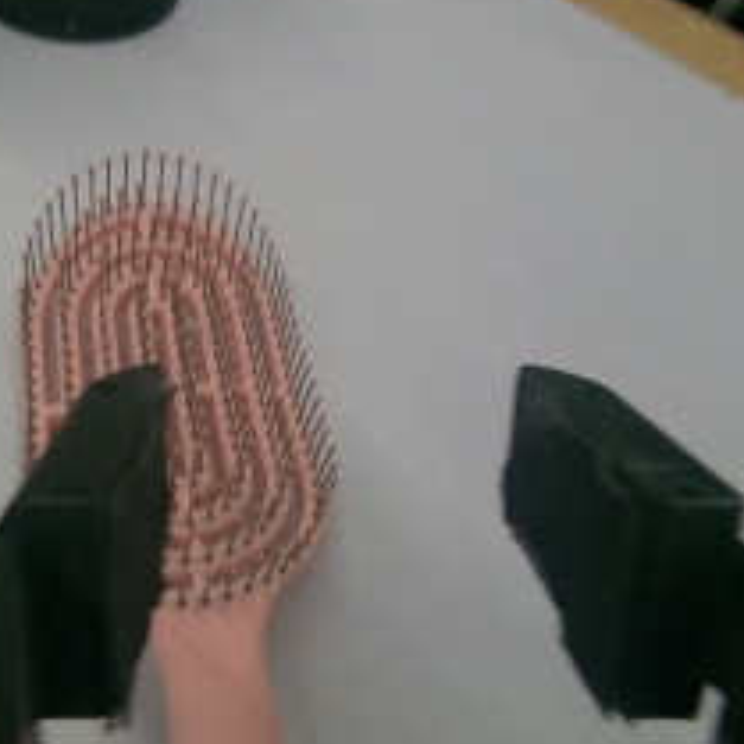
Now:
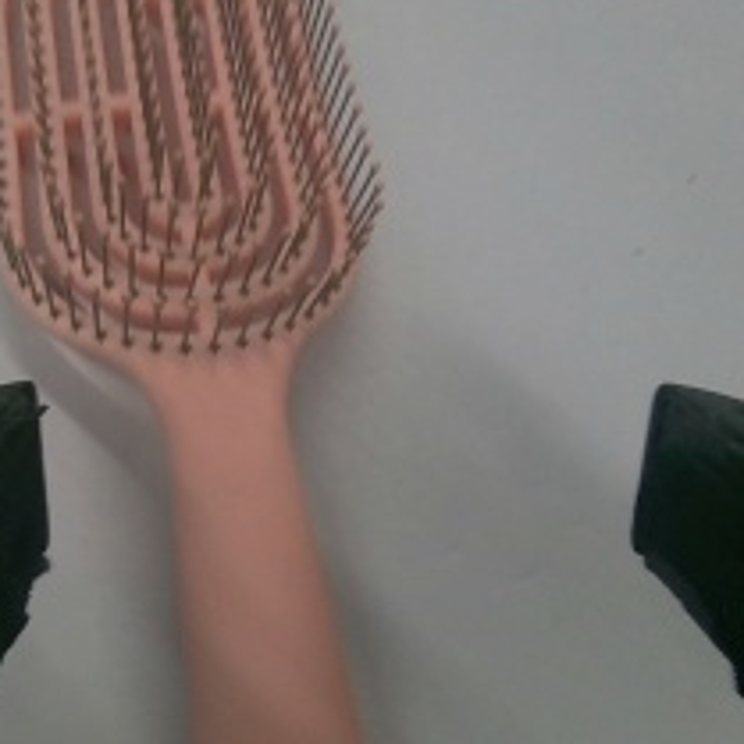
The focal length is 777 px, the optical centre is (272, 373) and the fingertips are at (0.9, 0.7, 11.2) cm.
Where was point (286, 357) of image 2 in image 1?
[264, 607]
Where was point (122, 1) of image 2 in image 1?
[133, 314]
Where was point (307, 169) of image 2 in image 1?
[282, 442]
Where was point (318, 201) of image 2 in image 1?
[291, 469]
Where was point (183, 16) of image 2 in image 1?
[179, 323]
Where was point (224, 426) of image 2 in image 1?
[212, 671]
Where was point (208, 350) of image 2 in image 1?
[199, 604]
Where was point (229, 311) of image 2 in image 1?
[218, 569]
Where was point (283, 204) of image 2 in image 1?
[261, 474]
